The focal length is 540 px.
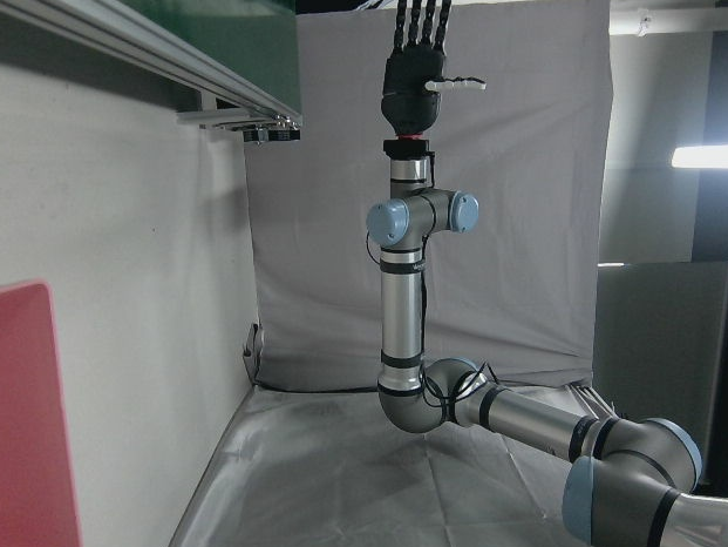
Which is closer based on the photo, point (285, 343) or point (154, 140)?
point (154, 140)

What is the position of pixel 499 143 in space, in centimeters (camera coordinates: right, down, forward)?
(34.8, -33.2, 138.2)

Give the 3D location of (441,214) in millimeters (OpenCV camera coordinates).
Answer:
(140, -107, 978)

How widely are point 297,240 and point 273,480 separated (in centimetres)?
62.3

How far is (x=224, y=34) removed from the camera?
58.8 centimetres

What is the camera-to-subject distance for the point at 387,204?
92.1cm

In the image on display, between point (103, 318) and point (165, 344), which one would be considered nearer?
point (103, 318)

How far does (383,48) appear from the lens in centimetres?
133.8

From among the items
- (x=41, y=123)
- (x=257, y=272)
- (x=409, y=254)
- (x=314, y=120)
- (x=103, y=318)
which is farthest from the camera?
(x=257, y=272)

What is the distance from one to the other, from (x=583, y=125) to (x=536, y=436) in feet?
2.67

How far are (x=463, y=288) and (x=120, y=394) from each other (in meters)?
0.96

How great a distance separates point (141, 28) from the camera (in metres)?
0.38

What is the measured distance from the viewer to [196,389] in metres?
1.00

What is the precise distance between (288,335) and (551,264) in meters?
0.74

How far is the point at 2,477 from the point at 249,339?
955 mm

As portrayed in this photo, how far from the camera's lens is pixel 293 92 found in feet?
3.39

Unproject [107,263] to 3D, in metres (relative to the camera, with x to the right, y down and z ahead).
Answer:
(-0.333, -0.013, 0.703)

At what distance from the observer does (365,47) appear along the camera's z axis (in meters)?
1.34

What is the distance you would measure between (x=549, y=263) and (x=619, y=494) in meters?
0.81

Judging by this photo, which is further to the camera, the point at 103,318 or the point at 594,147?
the point at 594,147

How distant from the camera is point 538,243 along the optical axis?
1438mm

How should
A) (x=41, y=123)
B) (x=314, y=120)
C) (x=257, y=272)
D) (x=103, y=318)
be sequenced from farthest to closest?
(x=257, y=272)
(x=314, y=120)
(x=103, y=318)
(x=41, y=123)

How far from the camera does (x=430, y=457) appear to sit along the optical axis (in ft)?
3.80
